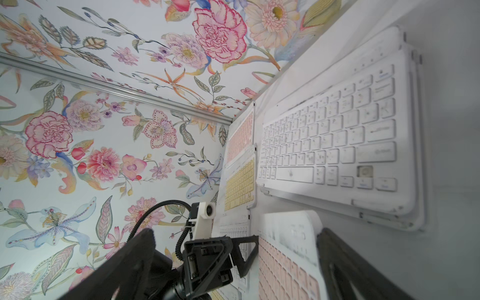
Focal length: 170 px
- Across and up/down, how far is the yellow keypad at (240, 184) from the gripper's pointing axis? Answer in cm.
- The in-plane displacement from the gripper axis to the yellow keypad at (240, 184) amounts to 1.4 cm right and 22.5 cm down.
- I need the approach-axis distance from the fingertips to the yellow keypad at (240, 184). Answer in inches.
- Depth-wise, along the approach, the yellow keypad at (240, 184) lies in front of the fingers by 12.6 in.
